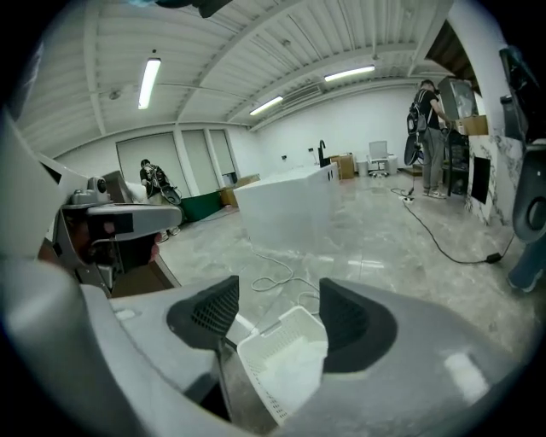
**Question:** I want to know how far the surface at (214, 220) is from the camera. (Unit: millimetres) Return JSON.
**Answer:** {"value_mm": 2584}

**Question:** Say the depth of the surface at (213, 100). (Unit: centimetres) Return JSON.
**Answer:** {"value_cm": 257.0}

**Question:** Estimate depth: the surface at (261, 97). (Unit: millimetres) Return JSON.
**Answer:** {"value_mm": 2901}

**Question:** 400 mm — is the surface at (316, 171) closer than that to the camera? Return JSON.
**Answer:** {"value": false}

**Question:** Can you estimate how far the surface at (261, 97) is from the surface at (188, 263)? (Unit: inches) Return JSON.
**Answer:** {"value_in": 165.4}

